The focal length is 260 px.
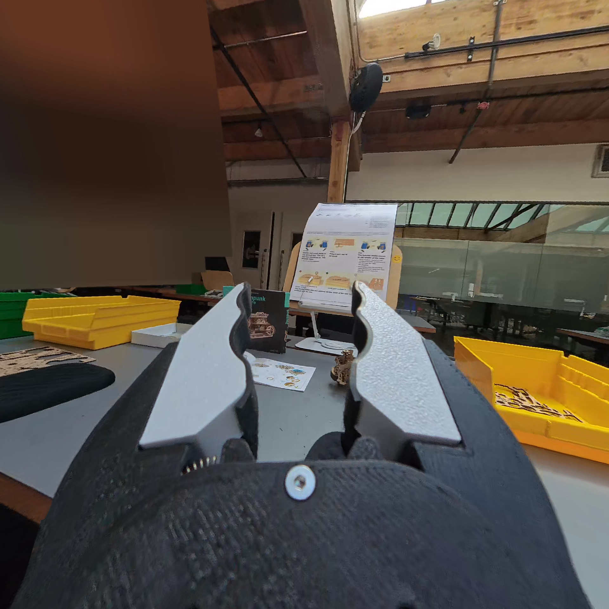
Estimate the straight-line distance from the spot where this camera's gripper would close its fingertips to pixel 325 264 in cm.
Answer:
65.0

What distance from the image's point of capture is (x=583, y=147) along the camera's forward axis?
343.7 centimetres

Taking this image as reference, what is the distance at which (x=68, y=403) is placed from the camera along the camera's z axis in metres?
0.369

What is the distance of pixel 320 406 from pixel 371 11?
13.916ft

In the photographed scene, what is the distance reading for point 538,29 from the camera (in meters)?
2.468

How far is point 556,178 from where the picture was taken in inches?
138.65

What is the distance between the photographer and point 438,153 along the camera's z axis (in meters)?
3.921

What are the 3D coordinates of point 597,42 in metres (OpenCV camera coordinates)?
(2.697, -2.411, 2.353)

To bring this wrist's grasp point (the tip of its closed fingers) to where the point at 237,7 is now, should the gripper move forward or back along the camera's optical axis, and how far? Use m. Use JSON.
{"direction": "forward", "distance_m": 2.280}

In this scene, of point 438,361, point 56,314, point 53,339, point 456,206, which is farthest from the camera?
point 456,206

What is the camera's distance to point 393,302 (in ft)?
2.296

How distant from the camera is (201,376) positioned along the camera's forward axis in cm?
7.8

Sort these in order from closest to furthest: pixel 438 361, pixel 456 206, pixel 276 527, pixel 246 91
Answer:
pixel 276 527
pixel 438 361
pixel 246 91
pixel 456 206

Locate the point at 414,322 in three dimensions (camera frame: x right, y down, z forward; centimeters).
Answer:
(91.5, 14.7, 212.7)

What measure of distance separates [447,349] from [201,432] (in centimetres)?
511.6

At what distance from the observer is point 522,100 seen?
3.132 m

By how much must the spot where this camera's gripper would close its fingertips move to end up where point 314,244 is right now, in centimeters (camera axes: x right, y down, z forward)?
(3.5, -17.9, 66.6)

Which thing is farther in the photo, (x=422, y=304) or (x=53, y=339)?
(x=422, y=304)

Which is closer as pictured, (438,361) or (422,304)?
(438,361)

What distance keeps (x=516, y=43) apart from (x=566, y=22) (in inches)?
15.40

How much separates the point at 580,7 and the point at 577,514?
4.307 meters

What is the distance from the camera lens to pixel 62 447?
0.929ft

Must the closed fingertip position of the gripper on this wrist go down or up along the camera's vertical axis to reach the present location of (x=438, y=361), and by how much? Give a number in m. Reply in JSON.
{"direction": "down", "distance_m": 0.032}

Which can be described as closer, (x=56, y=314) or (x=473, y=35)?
(x=56, y=314)

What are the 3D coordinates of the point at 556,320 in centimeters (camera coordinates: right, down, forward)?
(365.3, 22.8, 370.9)

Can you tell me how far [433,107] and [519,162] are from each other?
1.490 meters

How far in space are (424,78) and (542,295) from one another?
329.3cm
